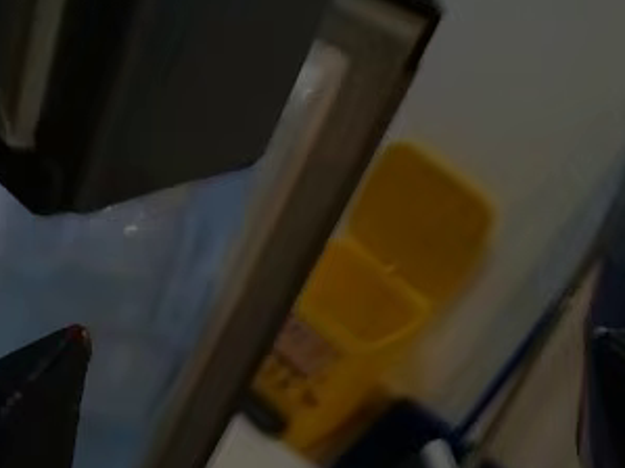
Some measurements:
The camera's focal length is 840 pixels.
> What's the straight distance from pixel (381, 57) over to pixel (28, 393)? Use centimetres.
Just about 31.4cm.
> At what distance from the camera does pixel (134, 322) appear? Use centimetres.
Depth: 37.8cm.
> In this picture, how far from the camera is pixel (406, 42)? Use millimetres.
The camera is 377mm from pixel (406, 42).
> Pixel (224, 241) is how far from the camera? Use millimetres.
Looks like 404mm.
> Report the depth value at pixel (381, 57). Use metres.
0.378m or so.
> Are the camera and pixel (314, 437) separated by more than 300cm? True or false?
False.
